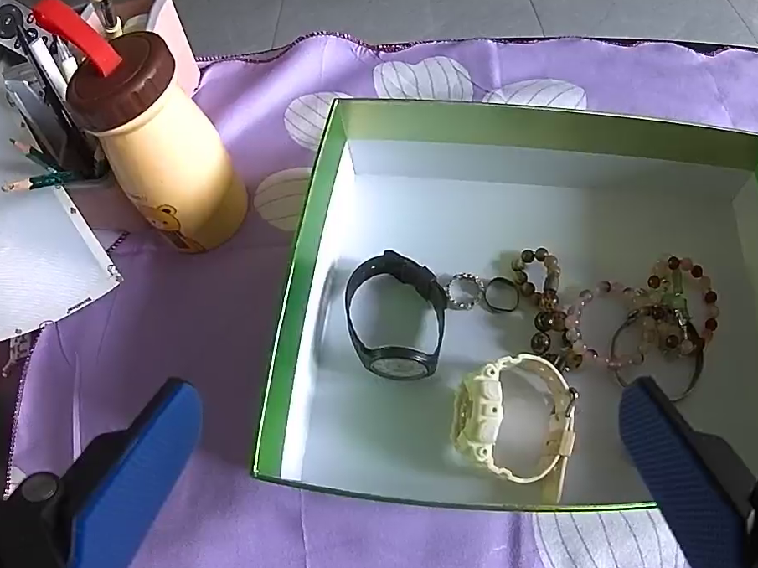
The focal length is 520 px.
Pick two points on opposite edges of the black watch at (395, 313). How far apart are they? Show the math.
True size ≈ 7.2 cm
Endpoints: (395, 252), (395, 379)
Size in the image = 379 − 252 = 127 px
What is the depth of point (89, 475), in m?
0.067
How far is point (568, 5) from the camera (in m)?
1.148
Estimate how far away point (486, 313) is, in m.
0.292
